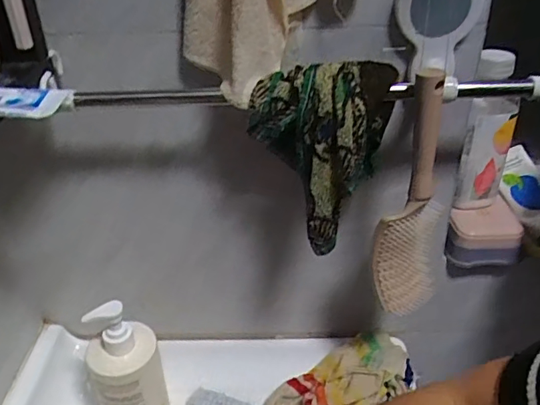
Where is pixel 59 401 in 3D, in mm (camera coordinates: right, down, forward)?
(-260, 245, 643)

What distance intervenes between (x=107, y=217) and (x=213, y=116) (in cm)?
21.9

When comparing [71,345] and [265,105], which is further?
[71,345]

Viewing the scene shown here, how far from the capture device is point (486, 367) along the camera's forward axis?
0.347m

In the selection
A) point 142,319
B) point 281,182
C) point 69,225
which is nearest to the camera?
point 281,182

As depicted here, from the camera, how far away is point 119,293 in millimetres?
677

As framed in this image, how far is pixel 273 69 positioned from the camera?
18.34 inches

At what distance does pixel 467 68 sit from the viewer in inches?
20.05

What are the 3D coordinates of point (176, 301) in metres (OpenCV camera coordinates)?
(-0.122, 0.128, 0.679)

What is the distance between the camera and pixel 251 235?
2.043 ft

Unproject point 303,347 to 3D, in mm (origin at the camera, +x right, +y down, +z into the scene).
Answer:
(45, 195, 702)

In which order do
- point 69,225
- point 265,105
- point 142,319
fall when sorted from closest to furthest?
point 265,105
point 69,225
point 142,319

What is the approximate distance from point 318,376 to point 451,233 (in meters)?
0.240

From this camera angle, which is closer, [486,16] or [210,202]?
[486,16]

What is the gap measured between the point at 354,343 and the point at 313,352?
0.222 feet

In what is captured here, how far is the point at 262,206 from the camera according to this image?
58.8cm

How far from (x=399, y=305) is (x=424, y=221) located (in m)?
0.097

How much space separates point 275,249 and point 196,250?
0.097 meters

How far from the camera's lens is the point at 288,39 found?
1.539 feet

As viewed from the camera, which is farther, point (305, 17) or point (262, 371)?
point (262, 371)

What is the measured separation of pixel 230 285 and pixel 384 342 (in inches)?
8.14

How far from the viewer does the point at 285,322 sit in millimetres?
699

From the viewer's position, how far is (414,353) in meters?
0.722
